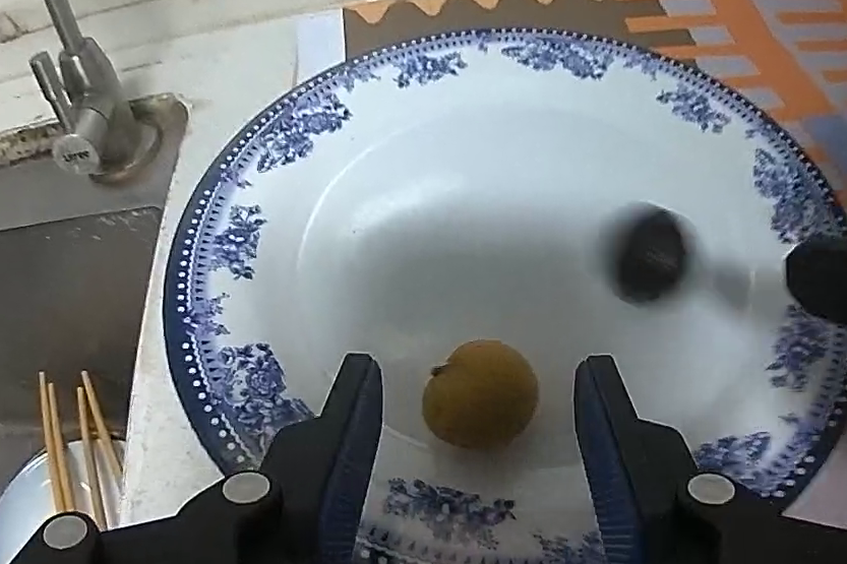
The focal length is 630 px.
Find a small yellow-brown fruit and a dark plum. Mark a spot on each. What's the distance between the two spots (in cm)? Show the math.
Small yellow-brown fruit: at (481, 393), depth ≈ 13.7 cm
Dark plum: at (649, 254), depth ≈ 19.1 cm
Difference in the image plane ≈ 6.0 cm
Depth difference = 19.1 - 13.7 = 5.4 cm
Total distance = √(difference in the image plane² + depth difference²) = √(6.0² + 5.4²) = 8.1 cm
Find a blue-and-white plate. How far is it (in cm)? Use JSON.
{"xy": [689, 104], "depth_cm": 23.1}
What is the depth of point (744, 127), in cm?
22.0
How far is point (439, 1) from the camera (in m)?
0.290
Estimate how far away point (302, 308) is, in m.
0.178
